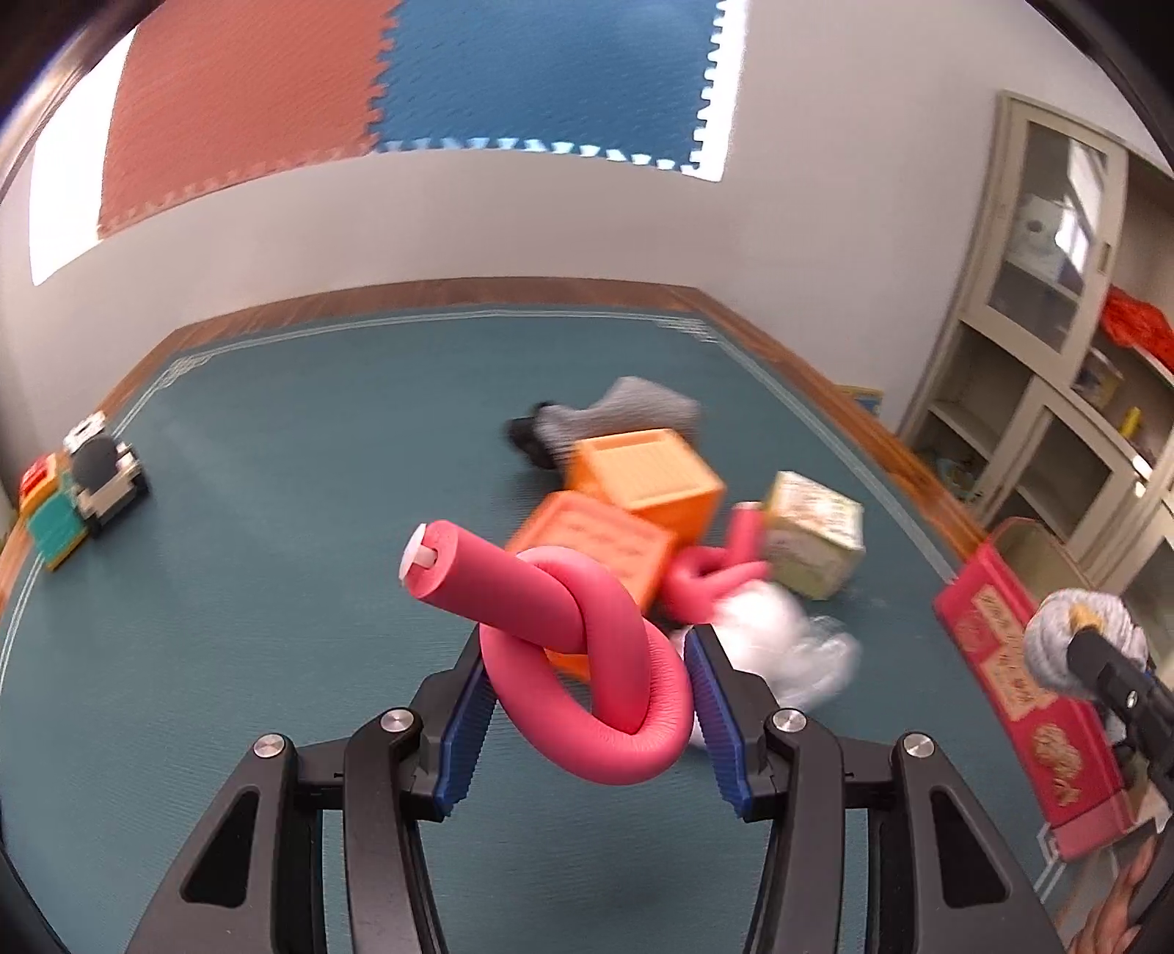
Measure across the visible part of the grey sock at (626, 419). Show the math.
Physical size ≈ 10.9 cm
Edge pixels: (513, 446), (697, 403)
Size in pixels = √((697 - 513)² + (446 - 403)²) = 189 px
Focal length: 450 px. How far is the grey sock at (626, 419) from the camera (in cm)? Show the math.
Distance from the camera = focal length × physical size / size in pixels = 450 × 10.9 / 189 = 26.0 cm
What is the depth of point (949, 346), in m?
1.021
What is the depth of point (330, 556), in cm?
21.3
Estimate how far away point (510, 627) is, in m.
0.088
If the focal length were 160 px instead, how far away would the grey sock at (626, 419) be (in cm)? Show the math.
Distance from the camera = focal length × physical size / size in pixels = 160 × 10.9 / 189 = 9.2 cm
